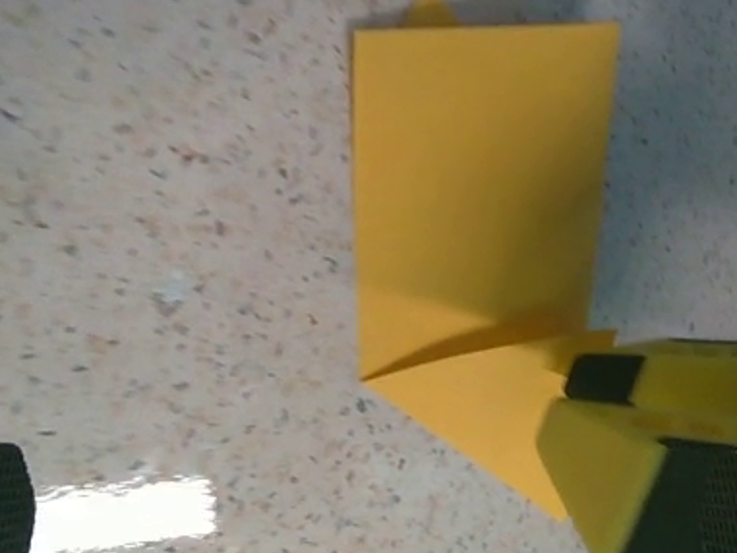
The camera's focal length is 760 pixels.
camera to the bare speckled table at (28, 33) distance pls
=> 14.1 centimeters
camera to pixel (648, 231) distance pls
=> 30.1 centimeters
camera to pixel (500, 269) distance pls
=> 24.5 centimeters
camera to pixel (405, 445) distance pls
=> 23.9 centimeters
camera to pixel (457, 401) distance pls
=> 24.7 centimeters
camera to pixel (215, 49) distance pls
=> 16.6 centimeters
